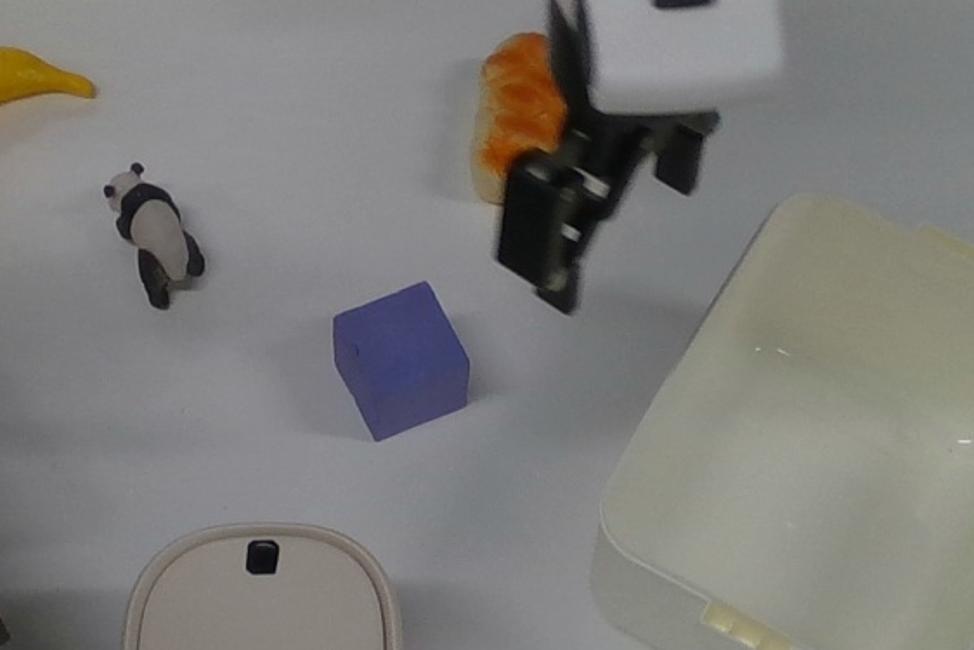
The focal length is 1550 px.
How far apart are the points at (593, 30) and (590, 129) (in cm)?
9.7
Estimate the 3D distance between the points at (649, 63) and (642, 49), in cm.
0.5
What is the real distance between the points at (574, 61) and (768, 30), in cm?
9.7
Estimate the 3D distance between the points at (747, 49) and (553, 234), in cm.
13.7
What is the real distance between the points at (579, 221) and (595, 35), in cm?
14.1
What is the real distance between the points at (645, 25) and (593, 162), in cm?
11.3
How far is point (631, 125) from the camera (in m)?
0.629
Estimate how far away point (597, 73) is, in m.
0.519
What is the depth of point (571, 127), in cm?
62.3
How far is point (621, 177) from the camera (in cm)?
63.7
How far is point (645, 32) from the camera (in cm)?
51.2
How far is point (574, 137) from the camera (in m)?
0.620
